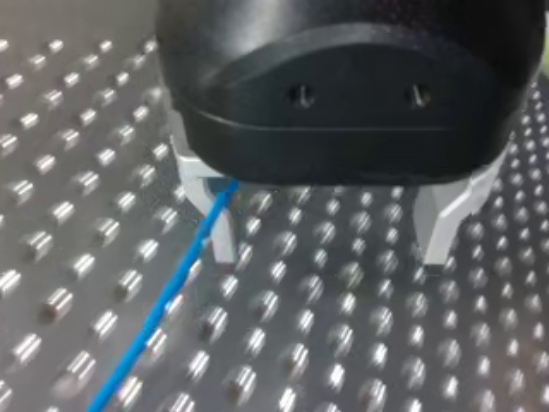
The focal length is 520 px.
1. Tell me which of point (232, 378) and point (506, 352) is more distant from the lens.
Point (506, 352).
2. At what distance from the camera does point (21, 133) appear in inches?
About 7.0 inches.
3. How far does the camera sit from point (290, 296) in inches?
About 7.0 inches.
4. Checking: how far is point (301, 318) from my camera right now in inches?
About 6.8 inches.
